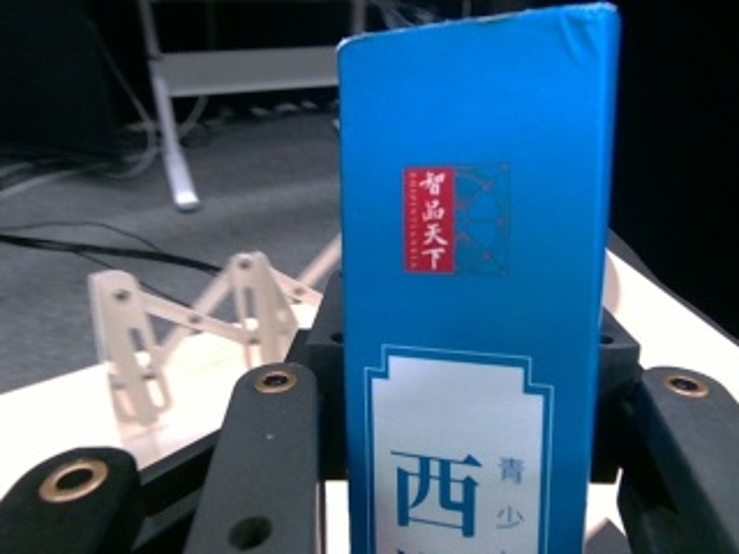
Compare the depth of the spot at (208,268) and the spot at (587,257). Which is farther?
The spot at (208,268)
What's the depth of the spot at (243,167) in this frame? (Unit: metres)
~1.95 meters
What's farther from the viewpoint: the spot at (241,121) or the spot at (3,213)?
The spot at (241,121)
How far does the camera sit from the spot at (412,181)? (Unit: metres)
~0.07 meters
